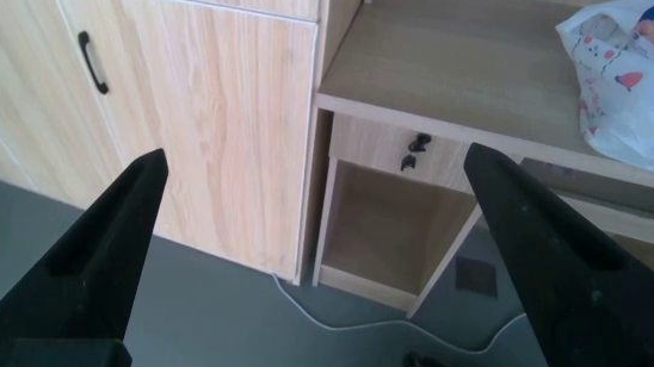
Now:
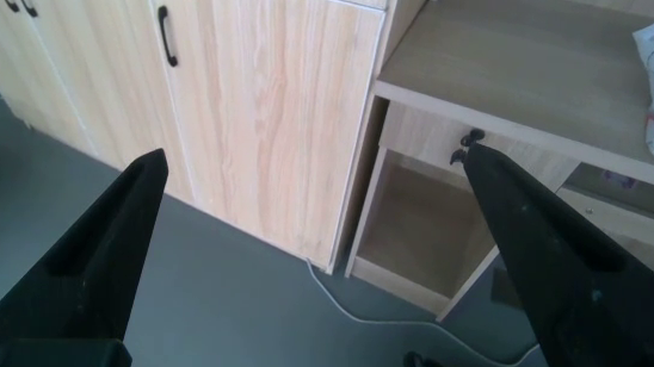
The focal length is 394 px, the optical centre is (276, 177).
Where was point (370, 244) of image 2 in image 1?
[334, 252]
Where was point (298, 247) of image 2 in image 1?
[262, 262]
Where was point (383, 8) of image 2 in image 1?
[315, 21]
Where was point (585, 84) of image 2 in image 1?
[520, 77]
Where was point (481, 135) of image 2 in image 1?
[428, 139]
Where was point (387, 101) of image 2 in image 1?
[331, 113]
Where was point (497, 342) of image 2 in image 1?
[466, 331]
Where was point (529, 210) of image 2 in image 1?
on the gripper
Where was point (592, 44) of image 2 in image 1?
[522, 37]
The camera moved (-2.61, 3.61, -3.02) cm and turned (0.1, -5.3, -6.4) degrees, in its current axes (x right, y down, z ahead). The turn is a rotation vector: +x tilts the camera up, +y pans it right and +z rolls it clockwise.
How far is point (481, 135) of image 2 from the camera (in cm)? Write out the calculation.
In image 1: (428, 139)
Lens distortion: small
With the camera's turn undone = (428, 139) rotated by (-0.1, 5.3, 6.4) degrees = (475, 158)
Parallax in y = 158 − 135 = 23 px
Pixels from centre = 158 − 177 = -19 px
Depth = (focal length × move down − pixels from centre × move ahead) / parallax = (394 × 3.61 − (-19) × (-3.02)) / 23 = (1422.34 − 57.38) / 23 = 1364.96 / 23 = 59.3 cm
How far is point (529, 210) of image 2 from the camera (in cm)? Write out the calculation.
In image 1: it moves with the camera, so can't triangulate
Estimated depth ≈ 9.9 cm
